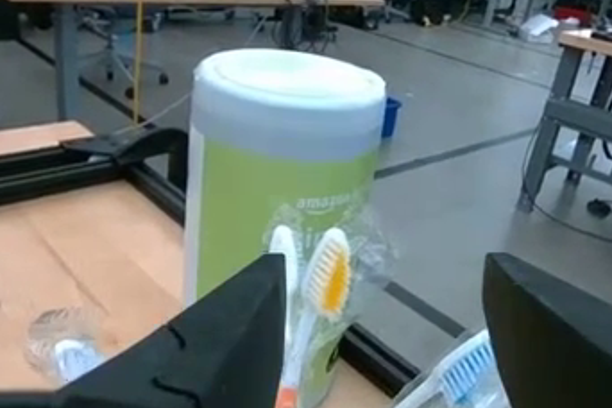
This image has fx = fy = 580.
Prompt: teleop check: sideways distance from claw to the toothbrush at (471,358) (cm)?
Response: 4.2 cm to the right.

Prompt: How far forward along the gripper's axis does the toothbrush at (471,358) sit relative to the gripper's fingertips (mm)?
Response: Around 78 mm.

